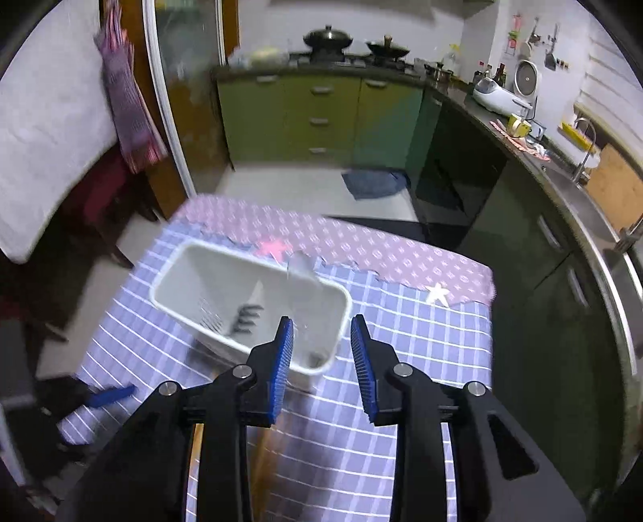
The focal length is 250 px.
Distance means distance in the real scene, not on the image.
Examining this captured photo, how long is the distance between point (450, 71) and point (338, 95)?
88.2cm

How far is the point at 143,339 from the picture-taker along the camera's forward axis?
0.285 m

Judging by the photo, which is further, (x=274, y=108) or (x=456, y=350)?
(x=274, y=108)

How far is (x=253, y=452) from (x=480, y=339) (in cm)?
34.3

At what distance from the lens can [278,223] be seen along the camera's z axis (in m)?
0.420

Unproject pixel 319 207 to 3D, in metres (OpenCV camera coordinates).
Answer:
(0.003, -0.359, 1.522)

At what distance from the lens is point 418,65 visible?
50.28 inches

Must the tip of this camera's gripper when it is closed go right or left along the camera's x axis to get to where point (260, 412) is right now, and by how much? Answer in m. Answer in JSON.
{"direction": "left", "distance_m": 0.018}

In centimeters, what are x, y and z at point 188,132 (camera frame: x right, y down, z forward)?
(-67.8, -69.1, 102.1)

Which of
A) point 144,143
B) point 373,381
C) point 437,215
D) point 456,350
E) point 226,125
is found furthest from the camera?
point 226,125

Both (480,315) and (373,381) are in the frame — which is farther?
(480,315)

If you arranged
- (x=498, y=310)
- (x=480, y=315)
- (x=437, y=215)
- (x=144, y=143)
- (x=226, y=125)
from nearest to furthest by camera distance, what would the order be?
(x=480, y=315), (x=498, y=310), (x=144, y=143), (x=437, y=215), (x=226, y=125)

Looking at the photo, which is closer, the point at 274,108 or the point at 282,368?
the point at 282,368

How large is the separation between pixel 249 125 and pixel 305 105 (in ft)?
1.300

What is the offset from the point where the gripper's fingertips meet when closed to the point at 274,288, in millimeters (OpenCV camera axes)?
(-36, -19, 61)

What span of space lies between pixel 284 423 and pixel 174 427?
23.3cm

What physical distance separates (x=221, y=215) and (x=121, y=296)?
0.241m

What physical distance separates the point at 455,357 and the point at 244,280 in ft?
0.953

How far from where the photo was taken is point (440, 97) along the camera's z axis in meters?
0.981

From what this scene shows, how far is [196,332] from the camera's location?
0.159 m

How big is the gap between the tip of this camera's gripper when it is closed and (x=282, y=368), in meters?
0.044

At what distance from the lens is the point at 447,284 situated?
1.177ft

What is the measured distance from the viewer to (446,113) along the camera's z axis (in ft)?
3.155

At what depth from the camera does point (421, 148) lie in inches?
52.94

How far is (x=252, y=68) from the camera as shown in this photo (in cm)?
110.3

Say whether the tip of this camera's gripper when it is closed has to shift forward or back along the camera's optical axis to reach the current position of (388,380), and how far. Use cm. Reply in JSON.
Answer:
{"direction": "back", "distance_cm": 5.5}

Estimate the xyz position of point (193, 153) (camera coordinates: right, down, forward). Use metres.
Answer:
(-0.684, -0.607, 1.129)
